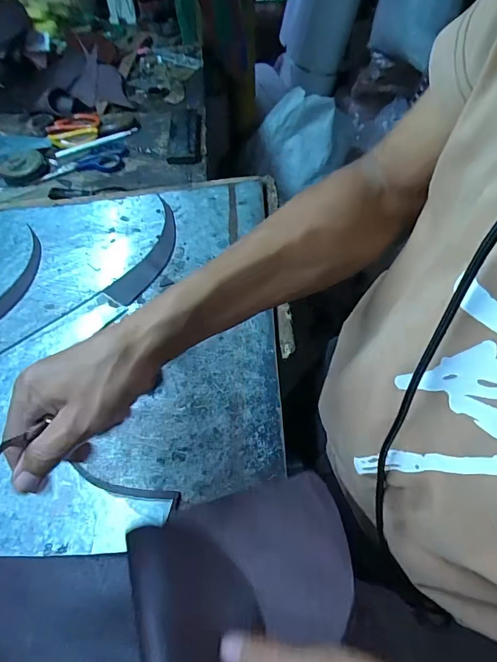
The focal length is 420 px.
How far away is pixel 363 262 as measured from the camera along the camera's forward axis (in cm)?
35.1

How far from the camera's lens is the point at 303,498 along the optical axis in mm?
371

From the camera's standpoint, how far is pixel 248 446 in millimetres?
454

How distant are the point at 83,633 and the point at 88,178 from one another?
0.657 metres

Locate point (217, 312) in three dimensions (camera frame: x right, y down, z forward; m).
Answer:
(-0.023, -0.014, 0.308)

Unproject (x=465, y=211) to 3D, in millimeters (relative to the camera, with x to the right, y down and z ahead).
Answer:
(120, -67, 232)

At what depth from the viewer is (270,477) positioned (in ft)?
1.418

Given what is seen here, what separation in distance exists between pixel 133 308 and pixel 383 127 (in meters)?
1.465

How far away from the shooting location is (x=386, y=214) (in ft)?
1.092

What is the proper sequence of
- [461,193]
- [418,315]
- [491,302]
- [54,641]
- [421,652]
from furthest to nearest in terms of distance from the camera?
1. [421,652]
2. [54,641]
3. [418,315]
4. [461,193]
5. [491,302]

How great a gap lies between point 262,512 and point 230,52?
1171 millimetres

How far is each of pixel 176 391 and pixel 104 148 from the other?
51.1 centimetres

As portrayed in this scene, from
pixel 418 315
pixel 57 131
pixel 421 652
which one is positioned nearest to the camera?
pixel 418 315

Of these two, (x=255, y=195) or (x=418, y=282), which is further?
(x=255, y=195)

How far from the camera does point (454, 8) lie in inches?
64.66

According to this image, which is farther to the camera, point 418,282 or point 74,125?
point 74,125

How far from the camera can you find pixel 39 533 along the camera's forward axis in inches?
16.53

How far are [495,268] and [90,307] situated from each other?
19.14 inches

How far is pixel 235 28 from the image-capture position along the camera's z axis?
112.3 cm

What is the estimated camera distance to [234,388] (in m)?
0.490

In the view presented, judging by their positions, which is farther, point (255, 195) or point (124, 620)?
point (255, 195)

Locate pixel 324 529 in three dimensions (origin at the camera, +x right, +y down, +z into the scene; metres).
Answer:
(0.063, 0.166, 0.349)

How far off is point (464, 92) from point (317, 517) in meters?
0.324
